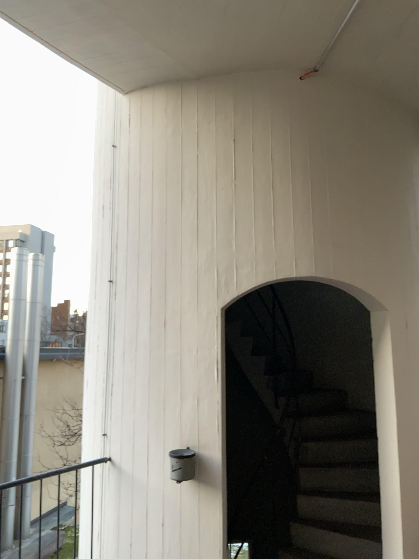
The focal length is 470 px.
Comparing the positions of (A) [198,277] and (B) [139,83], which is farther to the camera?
(B) [139,83]

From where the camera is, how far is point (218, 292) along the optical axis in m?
2.88

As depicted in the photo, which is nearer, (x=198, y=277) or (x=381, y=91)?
(x=198, y=277)

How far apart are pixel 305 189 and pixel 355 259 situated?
548 mm

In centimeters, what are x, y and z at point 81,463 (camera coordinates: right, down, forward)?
(-81, 121, 298)

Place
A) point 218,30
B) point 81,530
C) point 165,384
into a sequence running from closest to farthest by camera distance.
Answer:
1. point 218,30
2. point 165,384
3. point 81,530

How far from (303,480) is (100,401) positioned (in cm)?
197

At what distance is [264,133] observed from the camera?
3.02 metres

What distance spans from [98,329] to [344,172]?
205 cm

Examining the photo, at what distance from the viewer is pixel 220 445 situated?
273 cm

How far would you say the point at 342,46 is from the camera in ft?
9.22

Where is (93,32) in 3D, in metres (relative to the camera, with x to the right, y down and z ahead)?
(-0.67, -1.41, 2.73)

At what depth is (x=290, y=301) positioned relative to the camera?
15.9 ft

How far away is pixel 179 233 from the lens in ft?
10.0

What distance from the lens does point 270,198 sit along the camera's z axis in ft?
9.66

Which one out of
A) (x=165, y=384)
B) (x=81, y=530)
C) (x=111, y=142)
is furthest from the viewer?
(x=111, y=142)

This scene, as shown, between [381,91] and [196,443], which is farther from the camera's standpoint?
[381,91]

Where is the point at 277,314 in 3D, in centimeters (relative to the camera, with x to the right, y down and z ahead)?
(67, 40, 457)

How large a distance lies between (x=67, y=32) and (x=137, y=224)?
4.06 ft

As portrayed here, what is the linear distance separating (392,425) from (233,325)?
6.56 ft

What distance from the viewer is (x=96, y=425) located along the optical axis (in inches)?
127

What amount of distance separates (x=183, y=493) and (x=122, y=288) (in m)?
1.38

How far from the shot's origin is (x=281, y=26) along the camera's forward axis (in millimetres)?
2629
